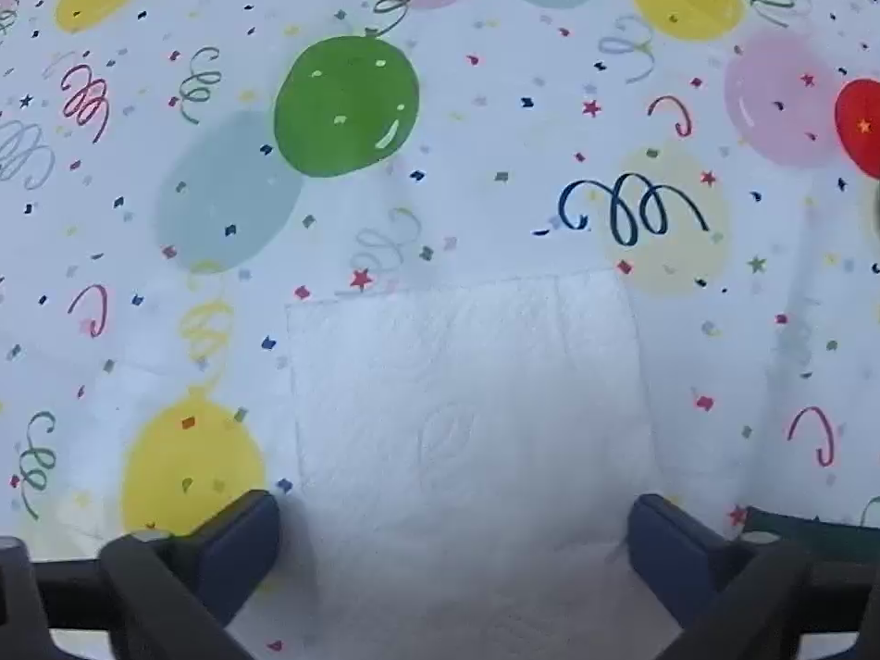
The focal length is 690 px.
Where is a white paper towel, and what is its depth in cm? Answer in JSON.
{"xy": [473, 431], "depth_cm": 15.9}
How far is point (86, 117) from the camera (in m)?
0.187
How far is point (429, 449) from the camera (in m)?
0.158
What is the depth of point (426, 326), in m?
0.166
